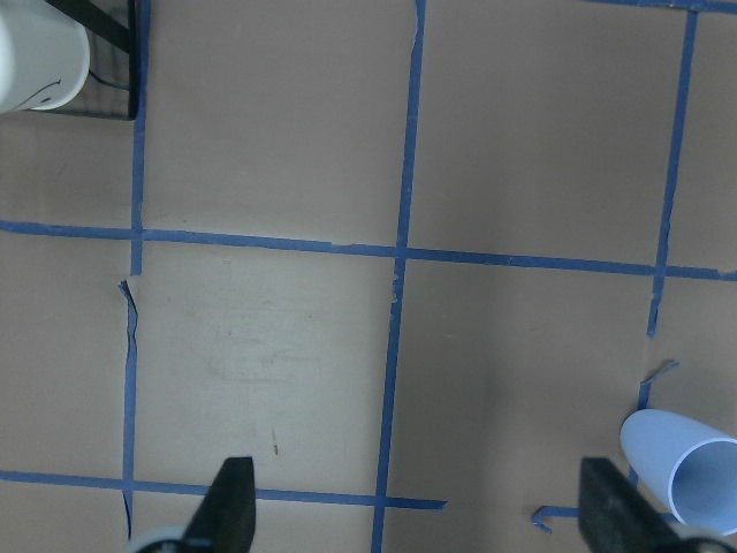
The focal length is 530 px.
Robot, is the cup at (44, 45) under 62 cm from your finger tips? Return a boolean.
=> True
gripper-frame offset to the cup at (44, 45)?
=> Left by 23.2 cm, then up by 19.2 cm, then forward by 21.6 cm
